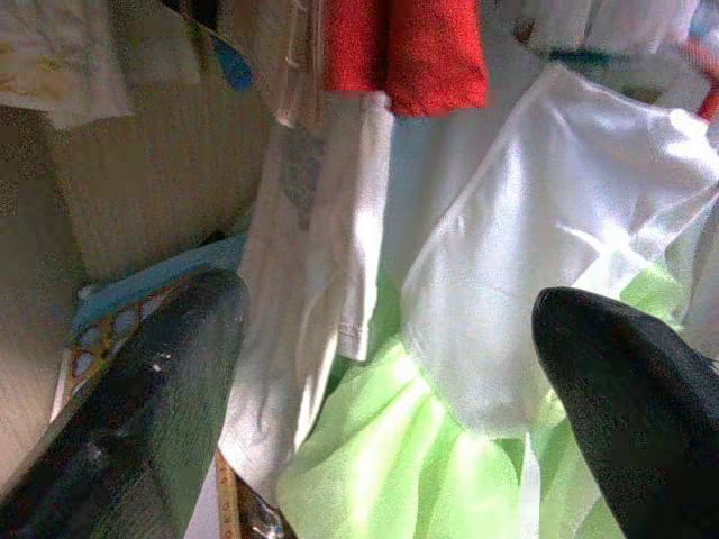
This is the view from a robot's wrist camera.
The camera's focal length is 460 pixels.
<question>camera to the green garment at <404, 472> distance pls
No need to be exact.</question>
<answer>approximately 0.32 m</answer>
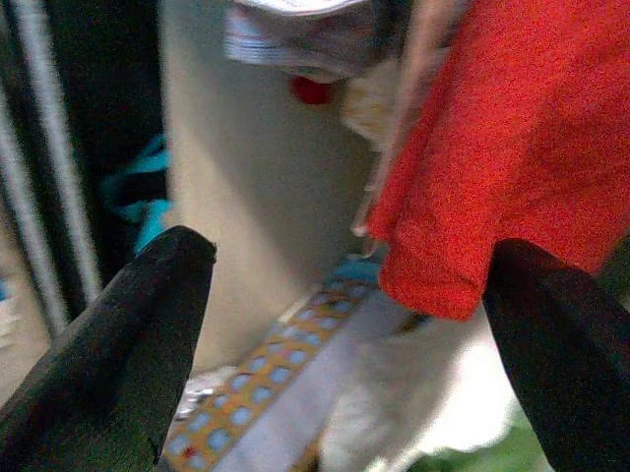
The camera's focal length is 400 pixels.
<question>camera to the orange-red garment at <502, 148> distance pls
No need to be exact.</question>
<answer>approximately 0.08 m</answer>
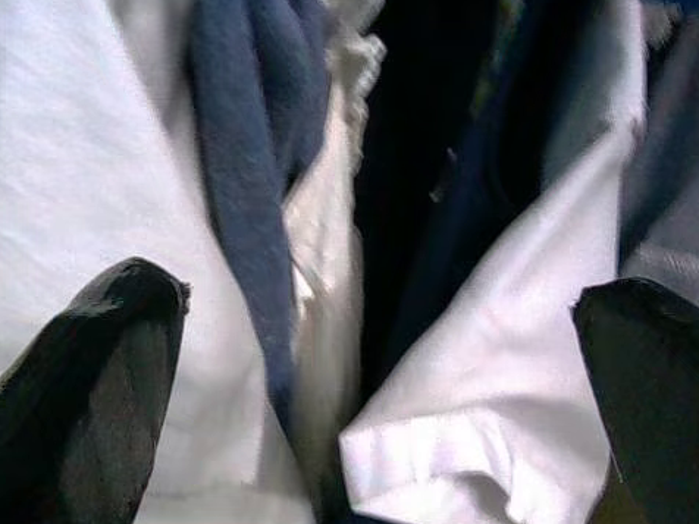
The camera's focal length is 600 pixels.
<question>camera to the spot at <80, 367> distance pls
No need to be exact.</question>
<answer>approximately 0.07 m</answer>
